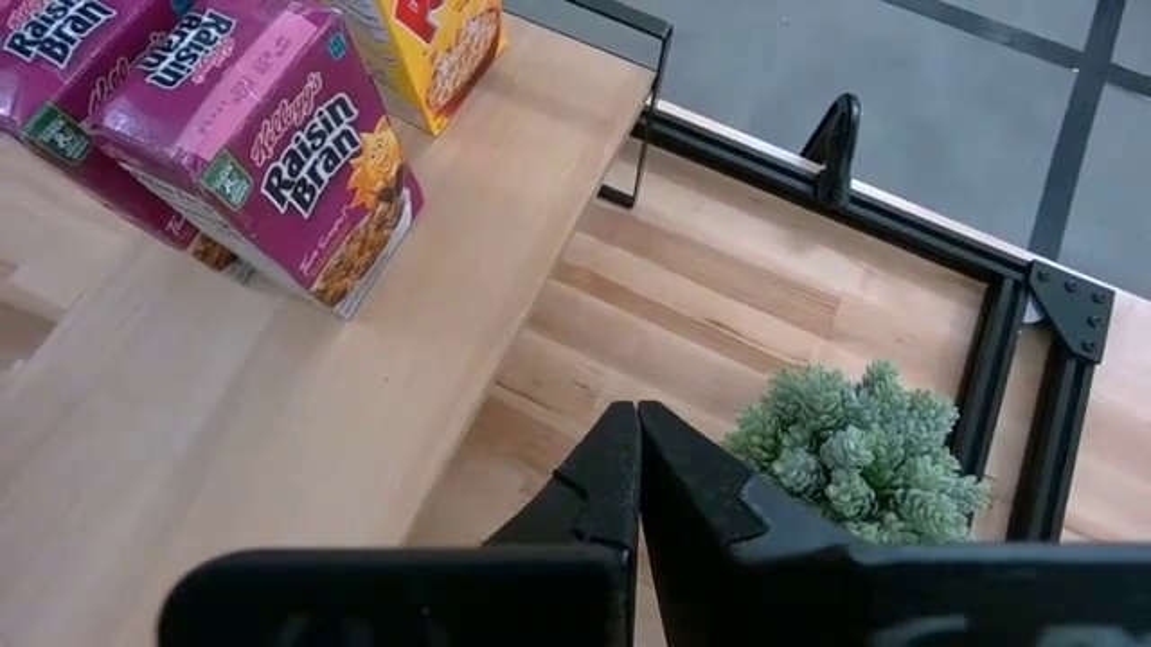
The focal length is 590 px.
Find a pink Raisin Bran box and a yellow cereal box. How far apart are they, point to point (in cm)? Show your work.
Pink Raisin Bran box: pixel (254, 133), depth ~ 17.5 cm
Yellow cereal box: pixel (428, 42), depth ~ 26.1 cm
Difference across the image ~ 7.6 cm
Depth difference = 26.1 - 17.5 = 8.6 cm
Distance = sqrt(difference across the image**2 + depth difference**2) = sqrt(7.6**2 + 8.6**2) = 11.5 cm
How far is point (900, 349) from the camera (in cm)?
43.3
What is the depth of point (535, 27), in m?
0.331
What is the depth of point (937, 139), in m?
1.450
